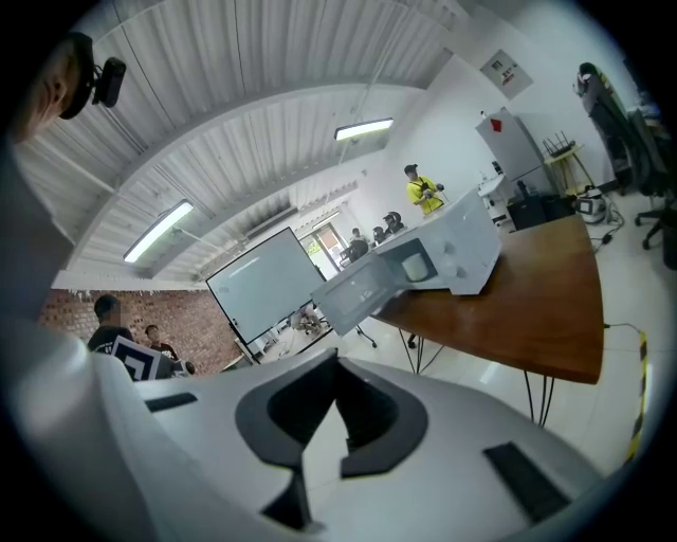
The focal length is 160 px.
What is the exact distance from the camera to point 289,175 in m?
2.683

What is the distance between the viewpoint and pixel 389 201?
414.1cm

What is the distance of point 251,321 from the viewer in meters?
1.596

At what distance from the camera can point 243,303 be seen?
159.6 centimetres

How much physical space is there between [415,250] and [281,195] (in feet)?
10.889

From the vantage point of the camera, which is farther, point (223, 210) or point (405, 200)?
point (405, 200)

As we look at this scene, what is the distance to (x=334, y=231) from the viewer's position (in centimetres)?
496.6

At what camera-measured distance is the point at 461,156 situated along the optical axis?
2042 millimetres

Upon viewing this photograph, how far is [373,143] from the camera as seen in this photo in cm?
321.4

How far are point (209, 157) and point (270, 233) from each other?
2.364 metres

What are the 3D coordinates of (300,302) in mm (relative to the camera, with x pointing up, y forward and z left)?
(-366, 1743, 433)

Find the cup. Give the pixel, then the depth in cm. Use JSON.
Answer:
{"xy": [418, 271], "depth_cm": 57.4}

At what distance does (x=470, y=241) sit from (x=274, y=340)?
16.429ft

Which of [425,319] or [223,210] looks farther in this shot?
[223,210]

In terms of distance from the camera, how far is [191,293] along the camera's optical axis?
2936mm

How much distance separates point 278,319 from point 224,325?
3.047 meters

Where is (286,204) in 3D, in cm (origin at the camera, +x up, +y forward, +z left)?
(157.0, 360.6, 129.2)

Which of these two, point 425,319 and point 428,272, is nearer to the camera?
point 425,319
